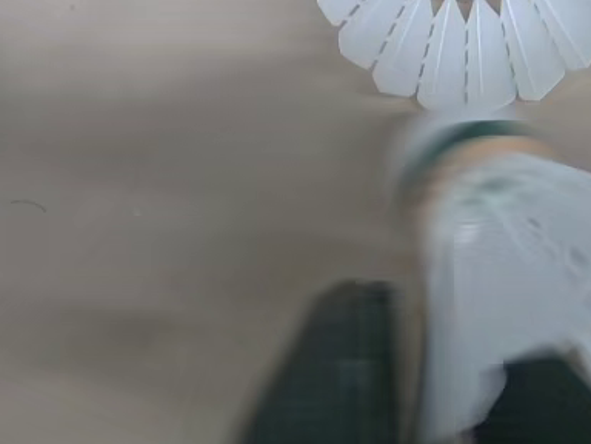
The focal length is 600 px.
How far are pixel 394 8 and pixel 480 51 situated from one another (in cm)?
2.6

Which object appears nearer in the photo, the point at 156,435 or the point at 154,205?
the point at 156,435

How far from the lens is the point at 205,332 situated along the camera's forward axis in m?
0.115

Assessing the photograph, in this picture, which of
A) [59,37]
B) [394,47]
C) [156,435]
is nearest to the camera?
[156,435]

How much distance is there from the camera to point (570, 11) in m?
0.127

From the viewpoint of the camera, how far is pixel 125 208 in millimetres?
141

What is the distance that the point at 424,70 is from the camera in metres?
0.131

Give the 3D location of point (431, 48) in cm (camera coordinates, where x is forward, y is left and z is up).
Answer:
(13.3, -3.0, 3.9)

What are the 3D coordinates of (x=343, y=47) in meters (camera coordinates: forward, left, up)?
(0.145, -0.012, 0.042)

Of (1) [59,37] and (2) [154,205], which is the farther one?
(1) [59,37]

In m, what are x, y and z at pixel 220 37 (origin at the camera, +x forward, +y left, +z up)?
(0.164, 0.020, 0.049)

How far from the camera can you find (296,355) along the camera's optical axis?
7.5 centimetres

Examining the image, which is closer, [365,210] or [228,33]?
[365,210]

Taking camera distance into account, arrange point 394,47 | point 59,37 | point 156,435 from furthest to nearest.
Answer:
point 59,37 > point 394,47 > point 156,435

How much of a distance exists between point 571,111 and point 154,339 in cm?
9.3

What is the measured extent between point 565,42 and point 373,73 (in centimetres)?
4.2

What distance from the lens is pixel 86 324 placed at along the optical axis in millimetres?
126

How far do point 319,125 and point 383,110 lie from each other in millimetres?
15

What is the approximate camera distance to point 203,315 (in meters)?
0.117

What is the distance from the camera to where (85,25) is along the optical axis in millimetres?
190

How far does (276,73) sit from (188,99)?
2.3cm

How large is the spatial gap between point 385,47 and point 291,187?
4.1 centimetres

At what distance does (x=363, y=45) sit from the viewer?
0.468 ft
